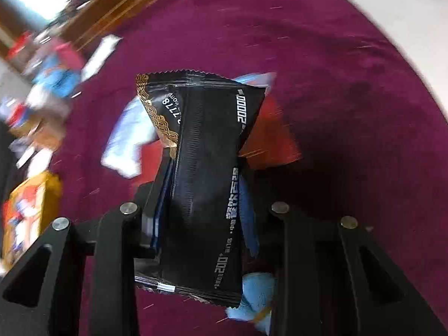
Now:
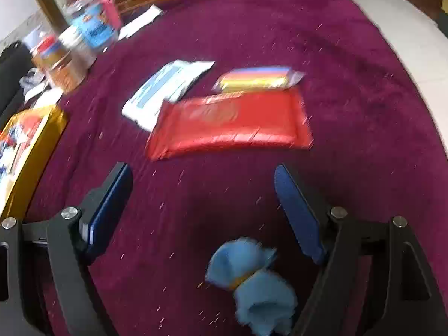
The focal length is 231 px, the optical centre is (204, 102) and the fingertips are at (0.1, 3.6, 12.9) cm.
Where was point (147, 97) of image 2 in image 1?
[124, 142]
